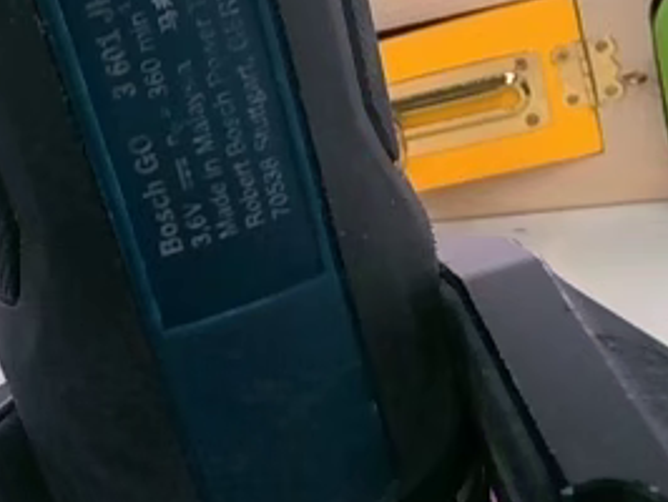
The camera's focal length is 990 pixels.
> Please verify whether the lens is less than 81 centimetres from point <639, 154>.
yes
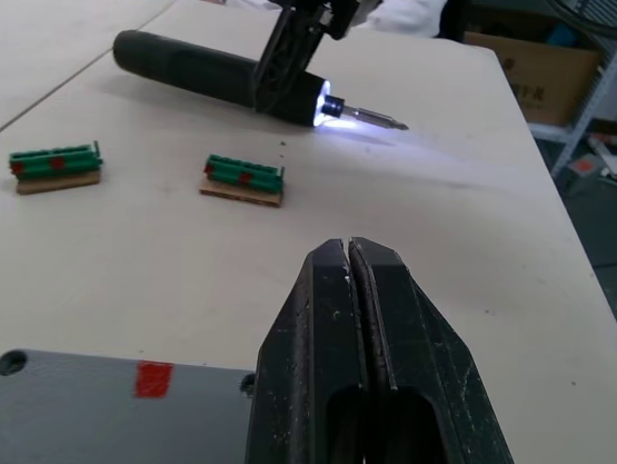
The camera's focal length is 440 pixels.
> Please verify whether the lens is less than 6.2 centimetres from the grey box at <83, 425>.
no
